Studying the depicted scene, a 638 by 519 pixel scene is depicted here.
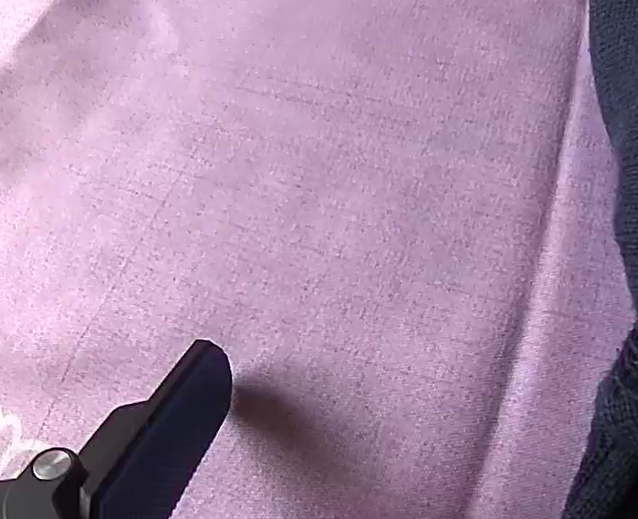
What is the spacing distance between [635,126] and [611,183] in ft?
0.083

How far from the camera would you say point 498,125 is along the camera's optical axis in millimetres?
143

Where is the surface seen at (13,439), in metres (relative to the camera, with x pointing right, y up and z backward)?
(-0.085, -0.050, -0.132)

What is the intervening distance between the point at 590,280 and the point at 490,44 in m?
0.081

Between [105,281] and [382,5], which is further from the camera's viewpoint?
[382,5]

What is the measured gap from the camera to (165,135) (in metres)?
0.164

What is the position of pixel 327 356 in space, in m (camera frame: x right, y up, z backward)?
(0.001, -0.022, -0.126)

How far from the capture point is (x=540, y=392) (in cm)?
11.2

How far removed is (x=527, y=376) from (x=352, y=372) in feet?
0.125

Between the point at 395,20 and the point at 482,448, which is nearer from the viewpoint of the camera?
the point at 482,448

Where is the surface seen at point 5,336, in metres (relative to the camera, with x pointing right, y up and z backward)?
(-0.093, -0.024, -0.145)

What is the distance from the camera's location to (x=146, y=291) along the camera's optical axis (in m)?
0.142

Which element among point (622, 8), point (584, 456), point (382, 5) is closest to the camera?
point (584, 456)

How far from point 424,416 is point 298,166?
0.072 m

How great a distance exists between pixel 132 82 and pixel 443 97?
0.339 feet

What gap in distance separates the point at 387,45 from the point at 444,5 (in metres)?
0.026

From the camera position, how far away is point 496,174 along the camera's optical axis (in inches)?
5.37

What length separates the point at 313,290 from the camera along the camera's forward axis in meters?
0.134

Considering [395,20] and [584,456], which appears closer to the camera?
[584,456]

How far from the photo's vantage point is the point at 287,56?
0.168 meters

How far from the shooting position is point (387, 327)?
126 mm

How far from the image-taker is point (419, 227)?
135mm

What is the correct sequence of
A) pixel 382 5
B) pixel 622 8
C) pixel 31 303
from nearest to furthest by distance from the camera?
pixel 622 8 → pixel 31 303 → pixel 382 5
